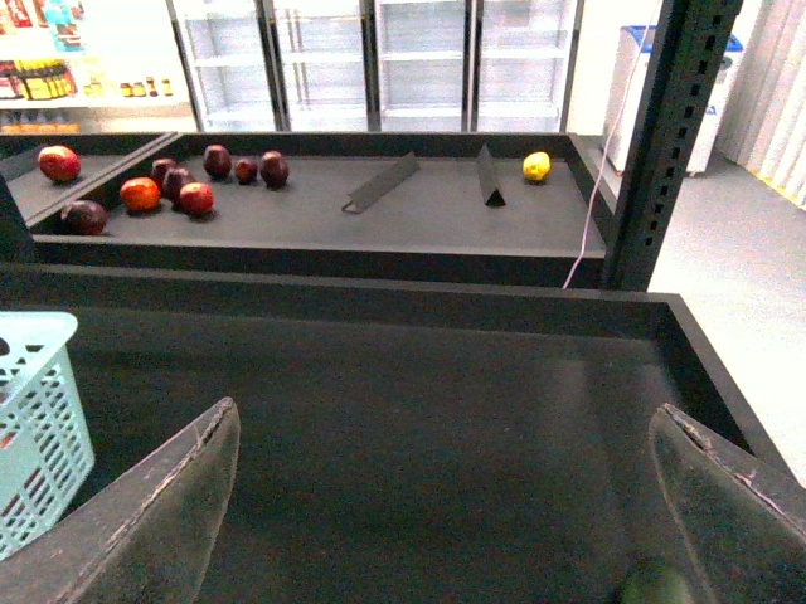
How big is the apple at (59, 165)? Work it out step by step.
Physical size ≈ 9.5 cm
Edge pixels: (59, 146), (59, 181)
Apparent size = 181 − 146 = 35 px
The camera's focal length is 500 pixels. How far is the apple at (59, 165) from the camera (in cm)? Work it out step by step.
Distance from the camera = focal length × physical size / apparent size = 500 × 9.5 / 35 = 135.7 cm
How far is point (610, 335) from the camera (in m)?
0.762
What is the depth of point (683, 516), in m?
0.090
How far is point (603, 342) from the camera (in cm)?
75.1
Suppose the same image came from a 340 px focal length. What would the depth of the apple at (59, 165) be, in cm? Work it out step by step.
Distance from the camera = focal length × physical size / apparent size = 340 × 9.5 / 35 = 92.3 cm
